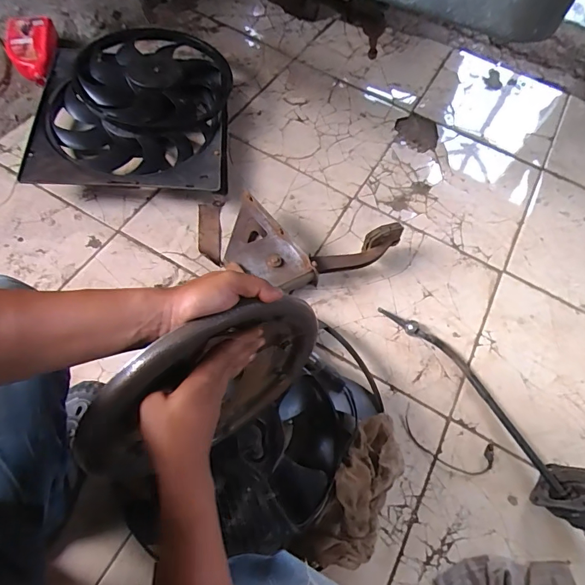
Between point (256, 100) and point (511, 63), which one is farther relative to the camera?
point (511, 63)

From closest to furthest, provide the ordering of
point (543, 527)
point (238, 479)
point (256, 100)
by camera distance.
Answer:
point (238, 479)
point (543, 527)
point (256, 100)

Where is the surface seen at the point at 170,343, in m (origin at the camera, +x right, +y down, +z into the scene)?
(-0.108, 0.045, 0.373)

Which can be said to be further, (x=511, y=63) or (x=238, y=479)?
(x=511, y=63)

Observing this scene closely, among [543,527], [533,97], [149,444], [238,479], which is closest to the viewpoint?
[149,444]

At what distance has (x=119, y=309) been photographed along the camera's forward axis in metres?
0.356

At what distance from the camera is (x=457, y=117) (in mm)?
1219

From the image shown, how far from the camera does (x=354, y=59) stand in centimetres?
122.8

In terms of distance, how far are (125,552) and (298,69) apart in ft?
3.889

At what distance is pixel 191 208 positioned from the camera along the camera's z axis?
92.2 cm

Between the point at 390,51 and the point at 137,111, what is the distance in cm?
80.7

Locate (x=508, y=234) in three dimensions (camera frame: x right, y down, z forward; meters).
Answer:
(0.534, -0.142, 1.036)

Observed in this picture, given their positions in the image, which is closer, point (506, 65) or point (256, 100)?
point (256, 100)

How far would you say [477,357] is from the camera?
0.881 meters

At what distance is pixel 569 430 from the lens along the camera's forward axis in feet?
2.694

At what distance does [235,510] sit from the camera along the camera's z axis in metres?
0.621

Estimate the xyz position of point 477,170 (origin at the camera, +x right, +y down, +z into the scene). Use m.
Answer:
(0.489, -0.323, 1.112)

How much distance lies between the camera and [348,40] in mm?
1288

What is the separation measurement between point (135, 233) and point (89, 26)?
0.603 m

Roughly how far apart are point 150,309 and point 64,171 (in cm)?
61.5

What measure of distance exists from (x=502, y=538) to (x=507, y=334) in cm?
39.7

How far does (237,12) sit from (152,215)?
70.4cm

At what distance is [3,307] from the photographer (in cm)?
33.5
